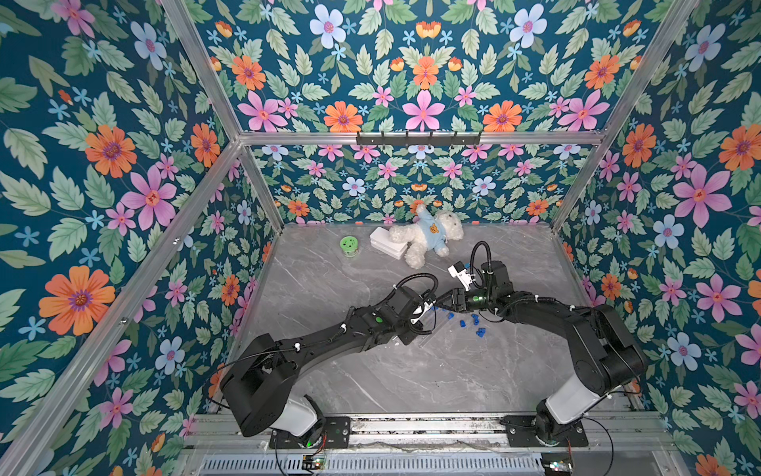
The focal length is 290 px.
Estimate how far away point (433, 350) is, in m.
0.897
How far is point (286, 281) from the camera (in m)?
1.058
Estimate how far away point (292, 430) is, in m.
0.609
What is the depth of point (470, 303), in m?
0.802
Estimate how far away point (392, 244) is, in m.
1.083
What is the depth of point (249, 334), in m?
0.933
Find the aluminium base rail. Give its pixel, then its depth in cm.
(207, 431), 76.9 cm
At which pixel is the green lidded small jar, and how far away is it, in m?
(349, 244), 1.105 m
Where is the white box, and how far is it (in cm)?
(381, 240), 111.7 cm
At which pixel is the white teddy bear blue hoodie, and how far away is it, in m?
(428, 232), 1.093 m
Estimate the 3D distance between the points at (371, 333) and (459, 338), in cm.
43.7
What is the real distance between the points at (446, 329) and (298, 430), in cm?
50.2
